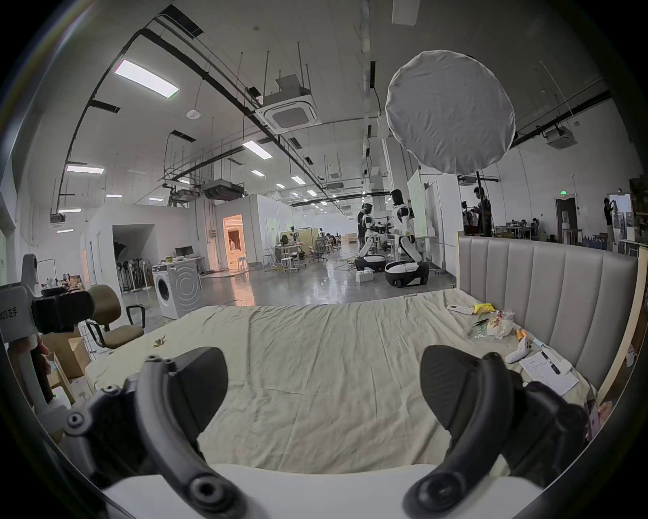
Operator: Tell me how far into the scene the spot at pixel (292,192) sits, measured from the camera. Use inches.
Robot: Around 309.7 inches
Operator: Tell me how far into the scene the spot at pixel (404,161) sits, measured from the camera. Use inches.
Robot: Around 213.5 inches
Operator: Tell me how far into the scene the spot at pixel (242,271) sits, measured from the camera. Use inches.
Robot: Around 268.8 inches
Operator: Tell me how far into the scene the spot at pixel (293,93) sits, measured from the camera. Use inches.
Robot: Around 96.9 inches
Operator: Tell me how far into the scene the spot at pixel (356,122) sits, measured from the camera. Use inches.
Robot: Around 219.7 inches
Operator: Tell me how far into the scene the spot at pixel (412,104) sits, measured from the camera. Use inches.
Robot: Around 32.5 inches
